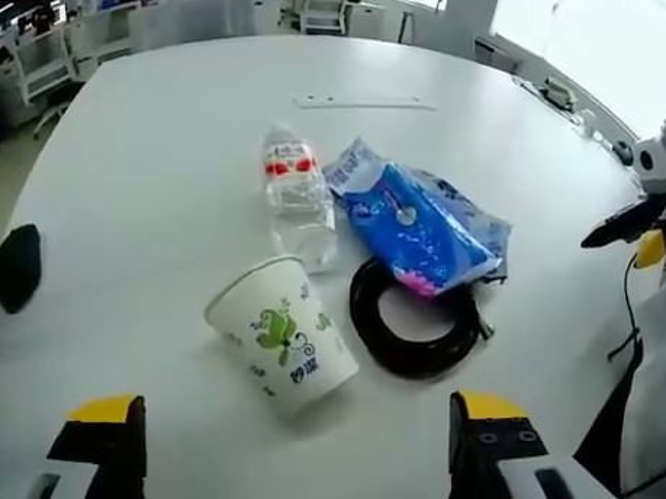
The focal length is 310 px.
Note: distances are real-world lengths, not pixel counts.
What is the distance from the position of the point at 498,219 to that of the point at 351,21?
10.931ft

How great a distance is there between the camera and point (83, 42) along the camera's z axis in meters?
1.448

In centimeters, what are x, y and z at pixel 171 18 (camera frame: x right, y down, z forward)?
(-49.4, -77.6, 68.6)

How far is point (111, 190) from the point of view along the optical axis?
0.909 feet

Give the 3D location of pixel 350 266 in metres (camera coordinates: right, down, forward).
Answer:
(0.015, 0.014, 0.266)

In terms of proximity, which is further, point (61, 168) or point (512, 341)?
point (61, 168)

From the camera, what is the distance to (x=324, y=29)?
2665 millimetres

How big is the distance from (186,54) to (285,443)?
0.871 metres

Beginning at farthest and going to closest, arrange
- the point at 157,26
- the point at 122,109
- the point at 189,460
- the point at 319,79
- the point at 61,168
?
1. the point at 157,26
2. the point at 319,79
3. the point at 122,109
4. the point at 61,168
5. the point at 189,460

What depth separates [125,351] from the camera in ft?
0.587

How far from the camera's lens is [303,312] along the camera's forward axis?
0.164 meters

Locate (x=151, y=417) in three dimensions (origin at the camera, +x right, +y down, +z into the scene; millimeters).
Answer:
(-119, 112, 156)

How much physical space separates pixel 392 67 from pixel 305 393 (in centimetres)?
81.9

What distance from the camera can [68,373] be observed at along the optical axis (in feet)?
0.503

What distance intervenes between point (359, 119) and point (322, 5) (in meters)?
3.077

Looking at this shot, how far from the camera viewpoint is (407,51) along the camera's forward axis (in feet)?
3.018

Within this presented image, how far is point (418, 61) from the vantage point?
83.4 cm

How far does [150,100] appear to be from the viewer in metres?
0.429

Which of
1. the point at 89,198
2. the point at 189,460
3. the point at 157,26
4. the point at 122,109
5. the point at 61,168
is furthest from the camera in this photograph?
the point at 157,26

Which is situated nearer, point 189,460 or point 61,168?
point 189,460

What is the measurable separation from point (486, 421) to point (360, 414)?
0.441ft

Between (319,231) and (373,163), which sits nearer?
(319,231)

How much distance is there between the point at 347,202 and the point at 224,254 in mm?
121
